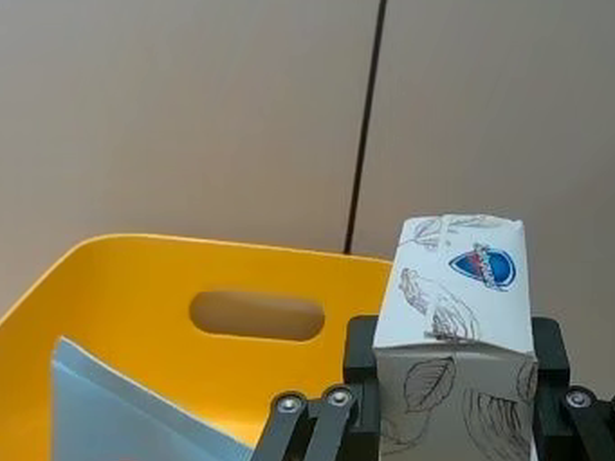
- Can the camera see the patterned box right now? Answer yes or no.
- yes
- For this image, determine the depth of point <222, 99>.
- around 0.401 m
